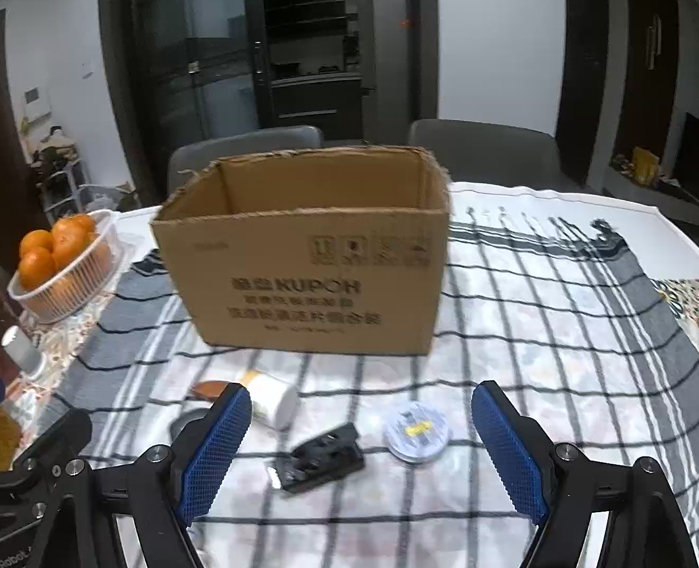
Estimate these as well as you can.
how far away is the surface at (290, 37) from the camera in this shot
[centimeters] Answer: About 268.5 cm
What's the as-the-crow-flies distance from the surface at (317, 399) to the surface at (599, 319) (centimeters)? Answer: About 33.2 cm
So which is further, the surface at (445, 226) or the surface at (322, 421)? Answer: The surface at (322, 421)
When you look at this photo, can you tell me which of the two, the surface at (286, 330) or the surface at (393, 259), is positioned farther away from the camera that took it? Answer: The surface at (286, 330)
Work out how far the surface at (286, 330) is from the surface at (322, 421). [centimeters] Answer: About 8.5 cm
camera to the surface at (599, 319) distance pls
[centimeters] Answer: About 30.1 cm
